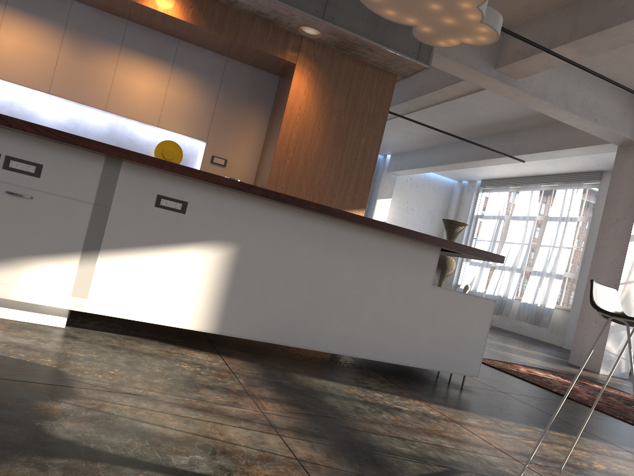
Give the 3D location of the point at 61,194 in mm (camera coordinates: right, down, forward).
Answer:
(-1391, -278, 2736)

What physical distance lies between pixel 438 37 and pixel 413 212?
12159 millimetres

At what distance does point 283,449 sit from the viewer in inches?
73.3

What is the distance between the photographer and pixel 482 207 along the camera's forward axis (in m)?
16.1

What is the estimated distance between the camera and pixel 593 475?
246 cm

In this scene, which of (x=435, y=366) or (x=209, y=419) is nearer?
(x=209, y=419)

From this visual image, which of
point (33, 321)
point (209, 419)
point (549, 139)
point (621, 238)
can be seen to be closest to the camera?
point (209, 419)

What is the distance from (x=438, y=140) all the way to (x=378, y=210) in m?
3.48

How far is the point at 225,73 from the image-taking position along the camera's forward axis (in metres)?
5.60

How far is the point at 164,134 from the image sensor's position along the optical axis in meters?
5.64

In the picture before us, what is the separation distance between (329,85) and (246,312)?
3.08 m

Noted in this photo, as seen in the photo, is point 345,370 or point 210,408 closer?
point 210,408

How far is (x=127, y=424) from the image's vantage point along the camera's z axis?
5.73 feet

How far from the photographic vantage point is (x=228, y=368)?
281 centimetres

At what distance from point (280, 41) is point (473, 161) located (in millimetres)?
7453

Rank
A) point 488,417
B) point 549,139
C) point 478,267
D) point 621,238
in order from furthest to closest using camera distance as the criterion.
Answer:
point 478,267 > point 549,139 > point 621,238 > point 488,417

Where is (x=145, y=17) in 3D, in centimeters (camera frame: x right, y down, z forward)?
(-179, -214, 505)

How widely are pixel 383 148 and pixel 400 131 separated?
2.15m

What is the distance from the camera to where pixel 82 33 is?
5.08 m

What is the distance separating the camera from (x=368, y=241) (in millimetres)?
3413

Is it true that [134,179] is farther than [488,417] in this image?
No

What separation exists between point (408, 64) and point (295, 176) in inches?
61.8

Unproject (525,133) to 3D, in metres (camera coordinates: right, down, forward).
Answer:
(3.54, -2.23, 10.49)
